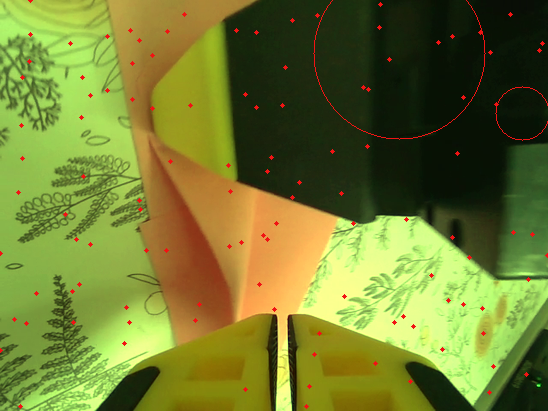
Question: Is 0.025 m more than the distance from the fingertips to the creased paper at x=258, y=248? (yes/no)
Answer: no

